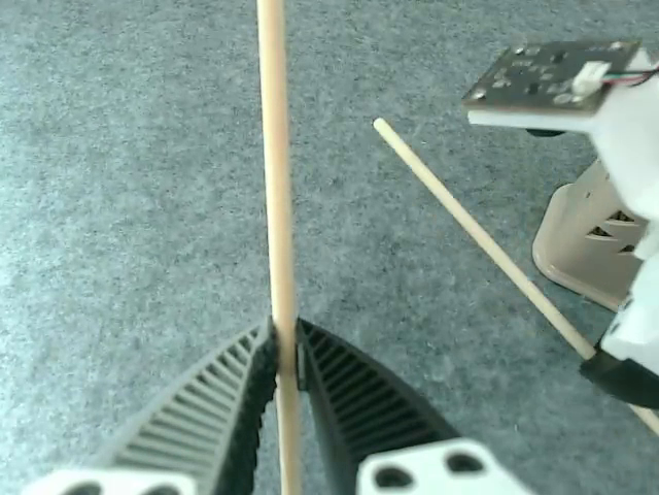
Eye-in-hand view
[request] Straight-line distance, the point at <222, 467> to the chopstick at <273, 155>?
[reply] 69 millimeters
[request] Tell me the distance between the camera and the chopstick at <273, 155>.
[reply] 113 millimeters
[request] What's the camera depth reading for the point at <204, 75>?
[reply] 313 millimeters
